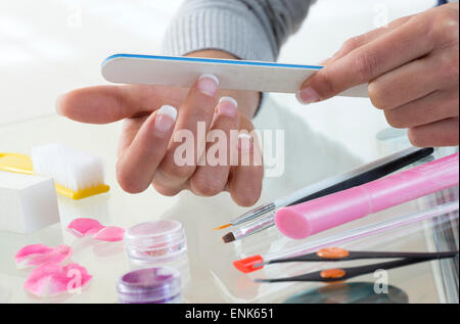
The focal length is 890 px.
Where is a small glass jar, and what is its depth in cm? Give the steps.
Position in the image: (150, 286)
Edges: (117, 288), (180, 284)
Size in pixels = √((180 − 117)² + (288 − 284)²) = 63 px
True size ≈ 3.1 cm
Depth = focal length × true size / size in pixels = 890 × 3.1 / 63 = 43.8 cm
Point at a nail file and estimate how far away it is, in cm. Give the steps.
Position in the image: (214, 66)
Edges: (101, 66), (365, 85)
Size in pixels = √((365 − 101)² + (85 − 66)²) = 265 px
True size ≈ 14.7 cm
Depth = focal length × true size / size in pixels = 890 × 14.7 / 265 = 49.4 cm
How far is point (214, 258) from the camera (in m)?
0.478
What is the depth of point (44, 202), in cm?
55.2
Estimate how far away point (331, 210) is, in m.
0.473
